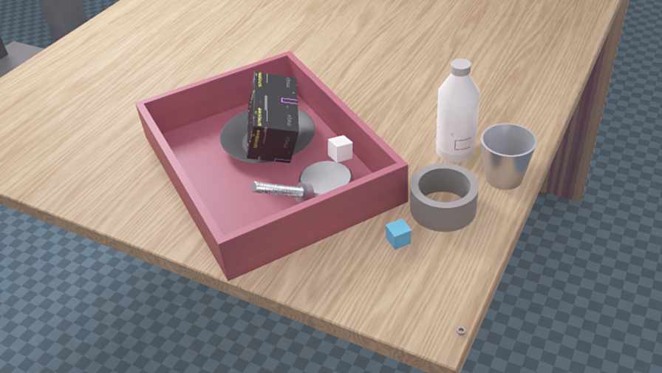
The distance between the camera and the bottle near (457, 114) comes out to 40.8 inches.
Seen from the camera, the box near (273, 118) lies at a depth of 41.1 inches.
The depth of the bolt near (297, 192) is 39.0 inches.
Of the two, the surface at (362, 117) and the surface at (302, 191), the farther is the surface at (362, 117).
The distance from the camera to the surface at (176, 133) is 47.7 inches.
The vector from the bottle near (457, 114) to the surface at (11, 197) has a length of 29.1 inches.
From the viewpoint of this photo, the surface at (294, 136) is 41.2 inches away.
